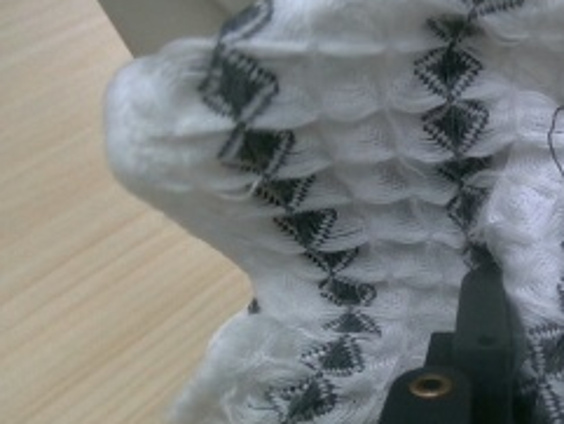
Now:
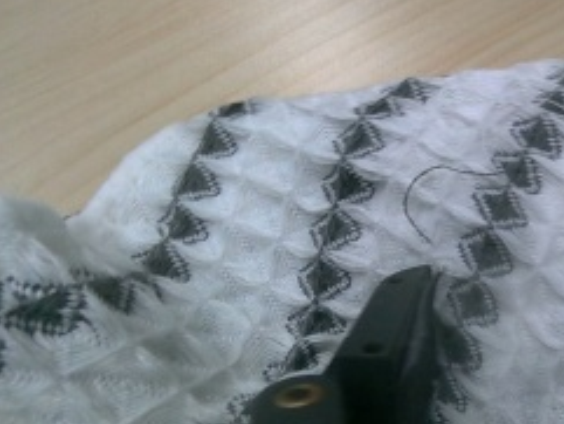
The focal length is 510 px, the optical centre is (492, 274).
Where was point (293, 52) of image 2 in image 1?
[45, 298]
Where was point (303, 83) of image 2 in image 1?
[50, 330]
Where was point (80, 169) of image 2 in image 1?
out of view
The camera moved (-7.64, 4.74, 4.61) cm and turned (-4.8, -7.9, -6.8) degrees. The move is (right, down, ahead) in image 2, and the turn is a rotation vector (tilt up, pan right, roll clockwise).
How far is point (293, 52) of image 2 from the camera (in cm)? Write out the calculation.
In image 1: (45, 298)
Lens distortion: small
Corrected for the turn = (45, 298) rotated by (4.8, 7.9, 6.8) degrees = (158, 211)
Disparity in y = 211 - 52 = 159 px
Pixels from centre = 211 - 274 = -63 px
Depth = (focal length × move down - pixels from centre × move ahead) / disparity = (510 × 4.74 - (-63) × 4.61) / 159 = (2417.4 - (-290.43)) / 159 = 2707.83 / 159 = 17.0 cm
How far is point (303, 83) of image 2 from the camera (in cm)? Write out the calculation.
In image 1: (50, 330)
Lens distortion: small
Corrected for the turn = (50, 330) rotated by (4.8, 7.9, 6.8) degrees = (160, 240)
Disparity in y = 240 - 83 = 157 px
Pixels from centre = 240 - 274 = -34 px
Depth = (focal length × move down - pixels from centre × move ahead) / disparity = (510 × 4.74 - (-34) × 4.61) / 157 = (2417.4 - (-156.74)) / 157 = 2574.14 / 157 = 16.4 cm
